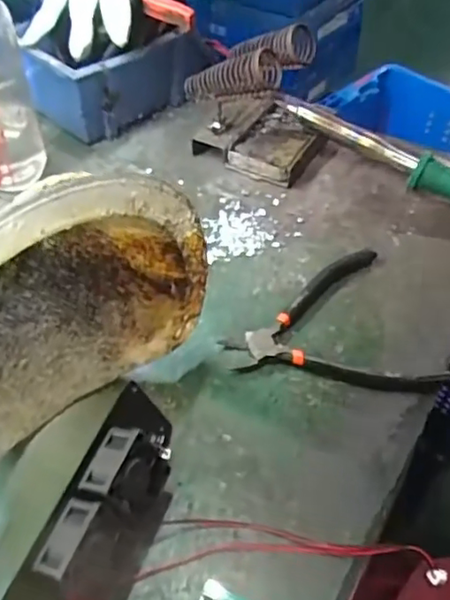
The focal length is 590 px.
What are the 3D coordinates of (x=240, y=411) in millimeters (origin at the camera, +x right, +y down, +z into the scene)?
(10, 72, 383)

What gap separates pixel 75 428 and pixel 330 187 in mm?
313

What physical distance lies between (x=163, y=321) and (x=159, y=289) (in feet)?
0.08

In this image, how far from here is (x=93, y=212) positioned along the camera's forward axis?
0.26m

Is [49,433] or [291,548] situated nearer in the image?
[291,548]

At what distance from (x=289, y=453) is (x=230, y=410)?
0.153 ft

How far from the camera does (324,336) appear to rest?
1.409 feet

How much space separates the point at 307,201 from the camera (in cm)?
53.3

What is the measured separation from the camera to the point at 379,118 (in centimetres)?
106.1

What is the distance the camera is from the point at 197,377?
39.9 centimetres

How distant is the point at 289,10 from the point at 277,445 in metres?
1.42

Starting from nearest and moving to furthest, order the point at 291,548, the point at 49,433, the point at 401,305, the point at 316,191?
1. the point at 291,548
2. the point at 49,433
3. the point at 401,305
4. the point at 316,191

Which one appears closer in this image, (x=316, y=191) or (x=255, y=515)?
(x=255, y=515)

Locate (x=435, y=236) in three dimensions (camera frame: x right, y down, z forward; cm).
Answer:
(17.6, -5.3, 50.5)

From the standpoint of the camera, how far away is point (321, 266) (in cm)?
47.5

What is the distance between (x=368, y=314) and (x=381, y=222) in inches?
4.15

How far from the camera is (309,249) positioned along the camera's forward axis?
0.49m

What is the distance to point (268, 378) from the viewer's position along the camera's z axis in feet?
1.31

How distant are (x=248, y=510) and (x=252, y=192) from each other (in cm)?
29.4

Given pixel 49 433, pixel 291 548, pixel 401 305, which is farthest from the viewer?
pixel 401 305

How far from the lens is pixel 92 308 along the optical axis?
1.281 feet

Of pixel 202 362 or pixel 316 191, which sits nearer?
pixel 202 362

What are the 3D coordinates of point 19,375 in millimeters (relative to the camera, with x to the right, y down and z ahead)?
(-135, 50, 384)
